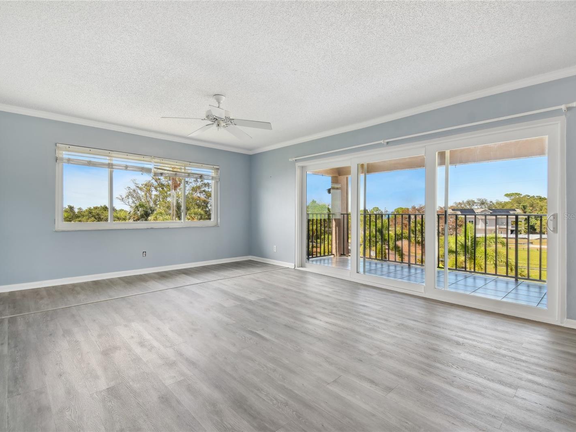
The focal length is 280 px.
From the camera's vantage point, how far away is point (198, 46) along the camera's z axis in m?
2.39

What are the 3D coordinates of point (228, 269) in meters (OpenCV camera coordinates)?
(-1.15, 1.04, 5.37)

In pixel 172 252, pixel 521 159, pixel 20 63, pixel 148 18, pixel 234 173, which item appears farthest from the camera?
pixel 234 173

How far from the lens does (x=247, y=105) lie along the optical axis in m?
3.71

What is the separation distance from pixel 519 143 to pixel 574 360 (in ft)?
7.26

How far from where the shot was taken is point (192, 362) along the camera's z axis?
2.05 m

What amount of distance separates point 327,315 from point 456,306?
5.44 ft

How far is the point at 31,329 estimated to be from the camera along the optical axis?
2.55m

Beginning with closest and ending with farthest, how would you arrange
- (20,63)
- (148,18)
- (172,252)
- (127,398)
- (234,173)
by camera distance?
(127,398) < (148,18) < (20,63) < (172,252) < (234,173)

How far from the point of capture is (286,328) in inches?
106

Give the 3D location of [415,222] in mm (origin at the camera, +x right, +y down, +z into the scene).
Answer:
(1896, 100, 4304)

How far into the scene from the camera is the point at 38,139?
3952mm

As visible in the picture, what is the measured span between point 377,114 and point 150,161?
3960 millimetres

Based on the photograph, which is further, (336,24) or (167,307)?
(167,307)

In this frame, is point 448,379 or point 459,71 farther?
point 459,71

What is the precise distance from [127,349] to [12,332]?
4.14 ft

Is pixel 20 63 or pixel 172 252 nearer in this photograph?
pixel 20 63

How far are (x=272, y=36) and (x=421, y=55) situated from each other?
4.55ft

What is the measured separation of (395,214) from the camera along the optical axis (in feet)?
14.5

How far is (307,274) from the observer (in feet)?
16.8

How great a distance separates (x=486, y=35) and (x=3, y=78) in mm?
4732

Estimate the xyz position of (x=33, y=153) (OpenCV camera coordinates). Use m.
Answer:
(-3.71, -0.91, 3.91)

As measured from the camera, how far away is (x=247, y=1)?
1.90 metres
